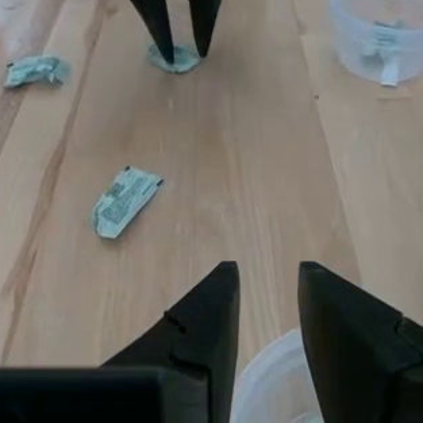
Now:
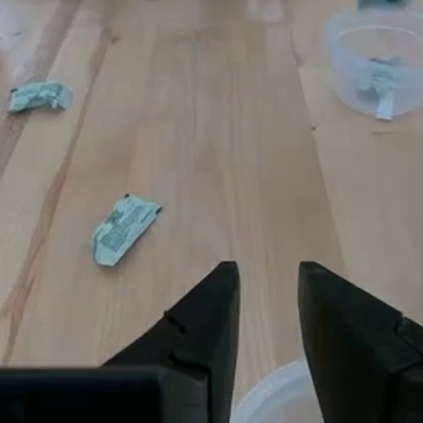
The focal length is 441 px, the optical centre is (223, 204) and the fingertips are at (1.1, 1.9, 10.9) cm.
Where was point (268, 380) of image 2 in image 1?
[272, 346]
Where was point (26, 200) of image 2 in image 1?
[25, 176]
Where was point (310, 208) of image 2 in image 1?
[314, 177]
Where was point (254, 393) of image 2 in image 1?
[259, 360]
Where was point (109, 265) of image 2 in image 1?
[111, 237]
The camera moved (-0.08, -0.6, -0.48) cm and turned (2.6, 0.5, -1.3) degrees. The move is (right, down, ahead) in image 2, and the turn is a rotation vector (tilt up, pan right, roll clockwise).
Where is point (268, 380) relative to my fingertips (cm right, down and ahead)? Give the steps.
Match in image 1: (272, 346)
Lens distortion: small
Without the rotation = (272, 346) rotated by (-2.6, -0.5, 1.3) degrees = (265, 369)
Disparity in y = 369 - 380 = -11 px
Pixels from centre = 369 - 204 = 165 px
Depth = (focal length × move down - pixels from centre × move ahead) / disparity = (441 × (-0.6) - 165 × (-0.48)) / (-11) = (-264.6 - (-79.2)) / (-11) = -185.4 / (-11) = 16.9 cm
Right of the camera = (x - centre x) × depth / focal length = (268 - 223) × 16.9 / 441 = 1.7 cm
Down from the camera = (y - centre y) × depth / focal length = (380 - 204) × 16.9 / 441 = 6.7 cm
From the fingertips = (right, down, depth) - fingertips = (1.7, 6.7, 16.9) - (1.1, 1.9, 10.9) = (0.6, 4.8, 6.0) cm
Would the fingertips close on that exact spot? no
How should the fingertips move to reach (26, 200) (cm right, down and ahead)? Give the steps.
Match in image 1: (25, 176)
Lens distortion: small
Without the rotation = (25, 176) rotated by (-2.6, -0.5, 1.3) degrees = (21, 191)
Disparity in y = 191 - 200 = -9 px, too small to triangulate
Depth ≈ 30.1 cm
Right of the camera ≈ -13.6 cm
Down from the camera ≈ -0.3 cm
From the fingertips = (right, down, depth) - fingertips = (-13.6, -0.3, 30.1) - (1.1, 1.9, 10.9) = (-14.7, -2.2, 19.2) cm
Would the fingertips close on that exact spot? no
